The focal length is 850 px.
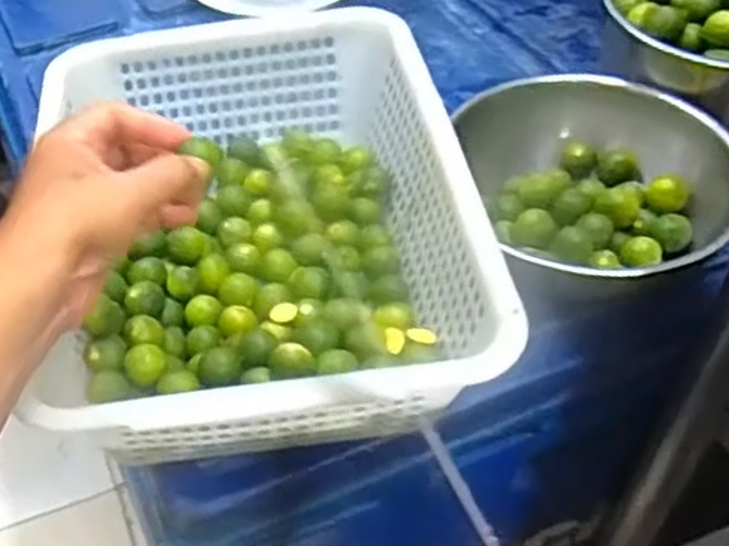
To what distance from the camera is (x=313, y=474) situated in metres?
0.500

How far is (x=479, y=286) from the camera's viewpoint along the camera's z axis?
1.546 ft

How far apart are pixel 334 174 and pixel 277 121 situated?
0.263ft

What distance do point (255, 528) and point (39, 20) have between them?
60.5 centimetres

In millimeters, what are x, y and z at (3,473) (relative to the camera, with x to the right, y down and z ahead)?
(-471, 263, 1058)

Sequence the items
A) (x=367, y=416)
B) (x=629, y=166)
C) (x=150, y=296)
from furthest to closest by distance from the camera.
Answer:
(x=629, y=166)
(x=150, y=296)
(x=367, y=416)

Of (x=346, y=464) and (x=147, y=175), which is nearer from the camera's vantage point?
(x=147, y=175)

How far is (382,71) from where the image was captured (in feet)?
2.095

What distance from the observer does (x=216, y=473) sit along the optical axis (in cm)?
48.6

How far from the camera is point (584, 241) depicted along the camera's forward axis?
1.859 feet

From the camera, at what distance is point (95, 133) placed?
0.420 meters

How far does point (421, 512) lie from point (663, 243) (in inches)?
9.39

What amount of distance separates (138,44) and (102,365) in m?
0.267

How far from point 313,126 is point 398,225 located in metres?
0.136

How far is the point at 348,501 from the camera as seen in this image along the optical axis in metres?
0.537

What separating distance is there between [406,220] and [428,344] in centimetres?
10.7

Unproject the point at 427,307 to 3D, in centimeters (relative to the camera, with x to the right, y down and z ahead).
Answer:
(3.8, 2.2, 54.8)

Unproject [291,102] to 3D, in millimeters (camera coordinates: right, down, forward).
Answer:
(-59, -135, 674)

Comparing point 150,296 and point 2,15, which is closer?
point 150,296

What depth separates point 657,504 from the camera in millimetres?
695

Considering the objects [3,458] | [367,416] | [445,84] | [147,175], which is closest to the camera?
[147,175]

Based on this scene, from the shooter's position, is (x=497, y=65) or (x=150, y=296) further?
(x=497, y=65)

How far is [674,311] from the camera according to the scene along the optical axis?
564mm
